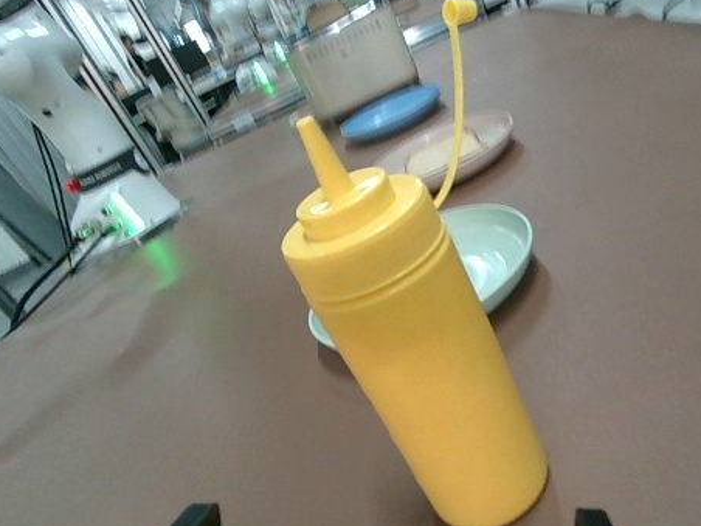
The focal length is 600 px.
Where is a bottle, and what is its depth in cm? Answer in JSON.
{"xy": [371, 256], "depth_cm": 21.0}
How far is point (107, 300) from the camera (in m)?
0.891
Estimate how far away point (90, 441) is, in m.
0.533
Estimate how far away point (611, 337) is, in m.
0.369
